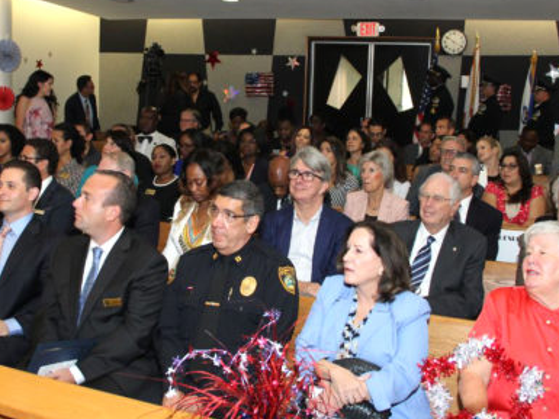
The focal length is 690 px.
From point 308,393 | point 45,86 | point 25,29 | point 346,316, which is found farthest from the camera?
point 25,29

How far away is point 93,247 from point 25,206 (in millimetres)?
572

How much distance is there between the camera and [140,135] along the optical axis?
7.82 metres

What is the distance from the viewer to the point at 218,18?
11052 millimetres

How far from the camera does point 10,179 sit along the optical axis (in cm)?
336

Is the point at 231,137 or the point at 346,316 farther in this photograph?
the point at 231,137

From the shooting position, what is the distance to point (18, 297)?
10.7ft

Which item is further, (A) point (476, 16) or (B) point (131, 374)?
(A) point (476, 16)

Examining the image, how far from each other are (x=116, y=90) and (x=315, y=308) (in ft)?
36.0

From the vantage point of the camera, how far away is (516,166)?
211 inches

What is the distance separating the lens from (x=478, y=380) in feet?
7.65

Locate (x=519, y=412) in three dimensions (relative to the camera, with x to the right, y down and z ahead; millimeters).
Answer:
(612, 520, 1842)

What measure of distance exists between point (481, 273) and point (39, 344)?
2.07 m

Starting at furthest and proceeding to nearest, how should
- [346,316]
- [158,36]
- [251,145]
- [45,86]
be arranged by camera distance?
[158,36] > [45,86] > [251,145] > [346,316]

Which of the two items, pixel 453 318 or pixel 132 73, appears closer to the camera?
pixel 453 318

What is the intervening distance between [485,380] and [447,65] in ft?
31.0

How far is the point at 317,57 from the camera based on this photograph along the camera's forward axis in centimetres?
1177

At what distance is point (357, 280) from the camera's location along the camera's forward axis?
8.51ft

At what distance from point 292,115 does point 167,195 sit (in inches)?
228

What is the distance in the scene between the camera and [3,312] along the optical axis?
322 centimetres

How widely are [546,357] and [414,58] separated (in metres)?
9.62

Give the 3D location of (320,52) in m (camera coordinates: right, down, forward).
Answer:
(0.69, -2.67, 11.75)

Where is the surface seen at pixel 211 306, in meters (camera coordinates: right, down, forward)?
(-0.29, 0.40, 2.89)
